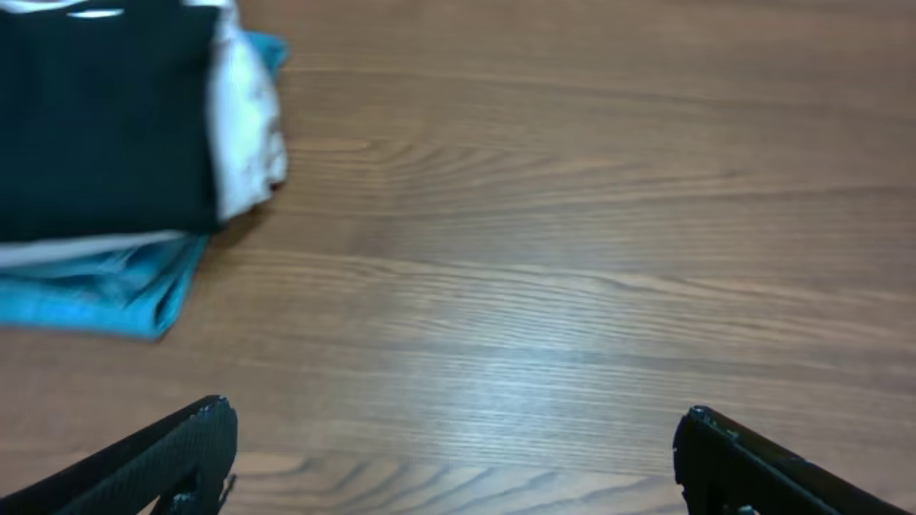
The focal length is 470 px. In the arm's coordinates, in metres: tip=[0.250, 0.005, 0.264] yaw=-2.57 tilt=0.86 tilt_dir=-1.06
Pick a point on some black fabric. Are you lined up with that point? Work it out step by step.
Black fabric: at (106, 166)
Where the gripper would land, going straight down: (430, 447)
Offset right in the image ≈ -0.205 m
Offset up in the image ≈ 0.152 m
Image right, in the arm's axes = (cos(yaw), sin(yaw)) = (cos(-2.57), sin(-2.57)) = (-0.841, -0.541)
Image up, in the arm's axes = (-sin(yaw), cos(yaw)) = (0.541, -0.841)
Move = offset right · image right + offset up · image up = -0.205 · (-0.841, -0.541) + 0.152 · (0.541, -0.841) = (0.255, -0.017) m
New position = tip + move = (0.250, 0.005) + (0.255, -0.017) = (0.505, -0.012) m
Length of the move = √(0.255² + (-0.017)²) = 0.256 m
Lined up (within 0.02 m)? 0.256 ≥ 0.02, so no
